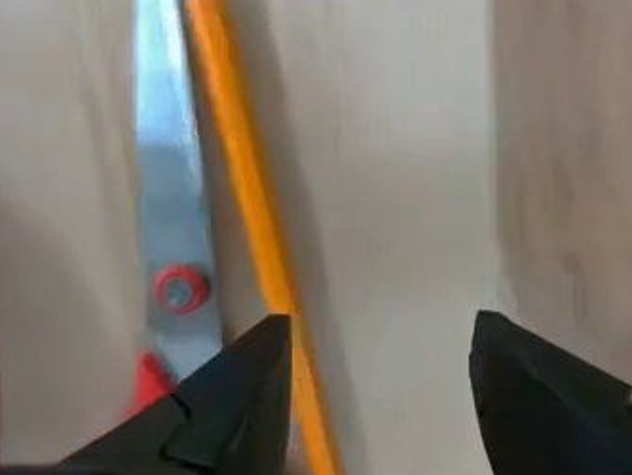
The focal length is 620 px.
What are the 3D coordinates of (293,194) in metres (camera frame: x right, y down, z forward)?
(-0.005, -0.009, 0.134)

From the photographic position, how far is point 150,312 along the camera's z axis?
13.7cm

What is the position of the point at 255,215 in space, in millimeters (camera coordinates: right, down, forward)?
(-13, -5, 131)

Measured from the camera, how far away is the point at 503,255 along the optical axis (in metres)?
0.139

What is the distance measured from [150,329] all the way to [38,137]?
47 millimetres

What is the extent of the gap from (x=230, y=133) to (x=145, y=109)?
0.061ft

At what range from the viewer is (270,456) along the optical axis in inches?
3.26

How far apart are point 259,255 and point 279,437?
50 millimetres

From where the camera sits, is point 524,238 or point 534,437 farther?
point 524,238

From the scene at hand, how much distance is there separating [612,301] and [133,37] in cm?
12.1

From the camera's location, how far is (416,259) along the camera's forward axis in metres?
0.138

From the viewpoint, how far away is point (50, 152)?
0.130 meters

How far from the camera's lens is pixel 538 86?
130mm

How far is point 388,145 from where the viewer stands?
0.132 metres

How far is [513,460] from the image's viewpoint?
8.6 centimetres

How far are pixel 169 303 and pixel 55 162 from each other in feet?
0.125

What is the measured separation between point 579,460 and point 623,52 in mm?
96

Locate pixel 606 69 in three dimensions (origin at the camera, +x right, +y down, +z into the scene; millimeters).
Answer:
(63, -36, 130)

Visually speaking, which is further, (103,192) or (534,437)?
(103,192)

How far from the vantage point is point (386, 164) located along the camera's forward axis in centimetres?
13.3
